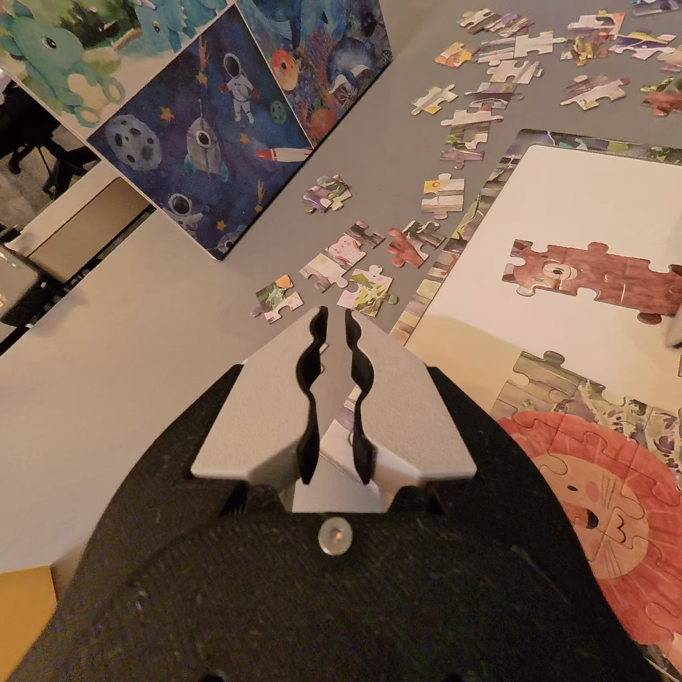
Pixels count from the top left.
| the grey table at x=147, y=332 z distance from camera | 25.2 cm |
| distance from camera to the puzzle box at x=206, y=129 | 22.3 cm |
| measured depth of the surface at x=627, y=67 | 23.5 cm |
